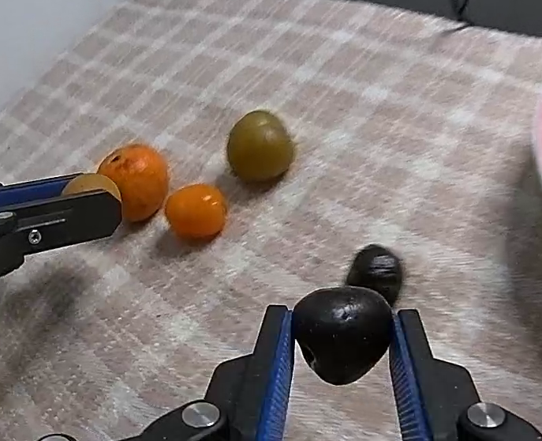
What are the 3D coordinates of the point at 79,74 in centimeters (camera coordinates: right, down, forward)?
(-16.0, -11.6, 36.4)

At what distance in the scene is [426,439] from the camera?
73mm

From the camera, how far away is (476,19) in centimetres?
40.1

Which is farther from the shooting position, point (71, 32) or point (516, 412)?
point (71, 32)

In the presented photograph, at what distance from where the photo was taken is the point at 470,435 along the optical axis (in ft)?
0.233

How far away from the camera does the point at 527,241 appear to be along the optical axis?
0.567 ft

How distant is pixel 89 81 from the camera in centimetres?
35.2

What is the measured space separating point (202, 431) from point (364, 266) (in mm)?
103

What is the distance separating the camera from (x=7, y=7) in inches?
13.77

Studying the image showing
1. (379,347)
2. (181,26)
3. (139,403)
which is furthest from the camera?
(181,26)

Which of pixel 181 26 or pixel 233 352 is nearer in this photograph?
pixel 233 352

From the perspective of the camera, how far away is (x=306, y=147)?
0.239 meters

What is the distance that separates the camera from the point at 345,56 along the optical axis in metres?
0.275

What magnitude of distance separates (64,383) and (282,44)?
0.770 feet

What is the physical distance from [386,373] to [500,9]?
1.200 ft

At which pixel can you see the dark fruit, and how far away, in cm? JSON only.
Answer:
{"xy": [342, 345], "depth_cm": 11.3}

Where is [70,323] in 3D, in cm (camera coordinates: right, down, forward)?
(-9.5, 4.8, 21.2)
